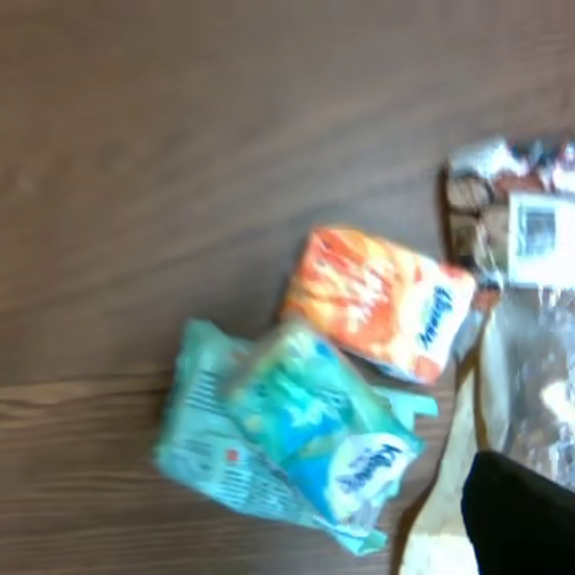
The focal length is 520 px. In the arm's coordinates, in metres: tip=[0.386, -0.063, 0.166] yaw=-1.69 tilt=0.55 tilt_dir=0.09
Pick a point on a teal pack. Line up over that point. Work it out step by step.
Teal pack: pixel (291, 424)
Going straight down, the gripper lands at: (246, 396)
Offset right in the image ≈ 0.018 m
Offset up in the image ≈ -0.011 m
Image right, in the arm's axes = (cos(yaw), sin(yaw)) = (cos(-1.69), sin(-1.69)) = (-0.119, -0.993)
Image up, in the arm's axes = (-sin(yaw), cos(yaw)) = (0.993, -0.119)
Move = offset right * image right + offset up * image up = 0.018 * (-0.119, -0.993) + (-0.011) * (0.993, -0.119) = (-0.013, -0.017) m
Goal = tip + move = (0.386, -0.063) + (-0.013, -0.017) = (0.373, -0.080) m
Length of the move = sqrt((-0.013)^2 + (-0.017)^2) = 0.021 m
Lined up before the move (within 0.02 m)? 0.021 >= 0.02, so no
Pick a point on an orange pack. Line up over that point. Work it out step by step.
Orange pack: pixel (379, 304)
Going straight down, the gripper lands at: (246, 396)
Offset right in the image ≈ 0.058 m
Offset up in the image ≈ 0.039 m
Image right, in the arm's axes = (cos(yaw), sin(yaw)) = (cos(-1.69), sin(-1.69)) = (-0.119, -0.993)
Image up, in the arm's axes = (-sin(yaw), cos(yaw)) = (0.993, -0.119)
Move = offset right * image right + offset up * image up = 0.058 * (-0.119, -0.993) + 0.039 * (0.993, -0.119) = (0.032, -0.062) m
Goal = tip + move = (0.386, -0.063) + (0.032, -0.062) = (0.418, -0.125) m
Length of the move = sqrt(0.032^2 + (-0.062)^2) = 0.070 m
Lined up before the move (within 0.02 m)? 0.070 >= 0.02, so no
